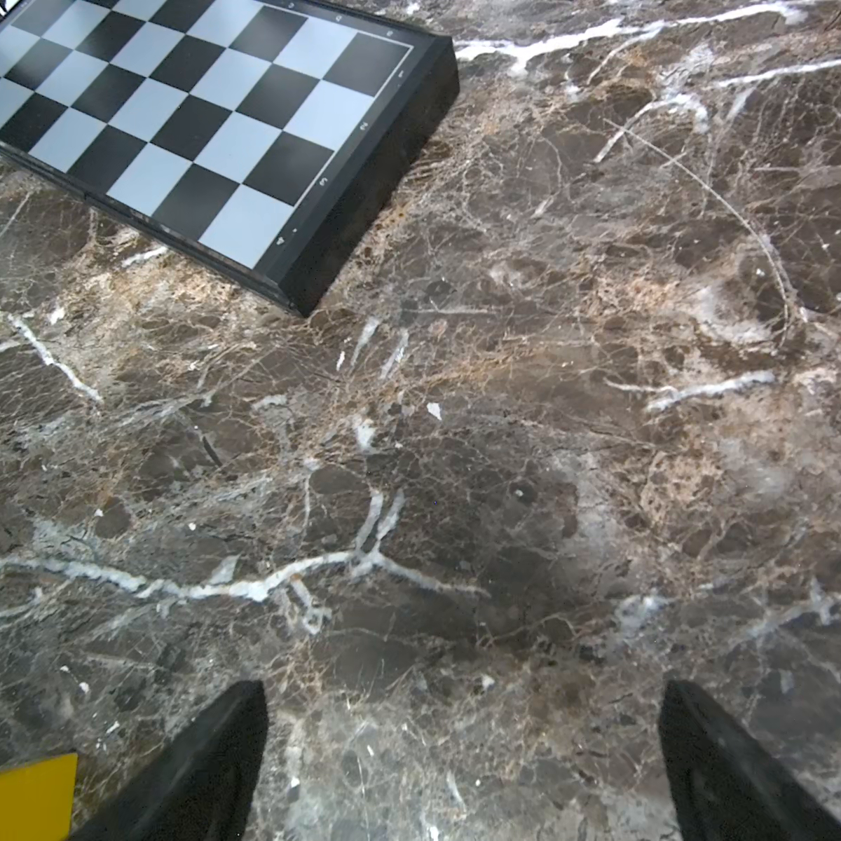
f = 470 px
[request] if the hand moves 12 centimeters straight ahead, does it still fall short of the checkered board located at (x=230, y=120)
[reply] Yes
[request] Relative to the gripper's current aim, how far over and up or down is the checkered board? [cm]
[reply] 11.2 left and 11.1 up
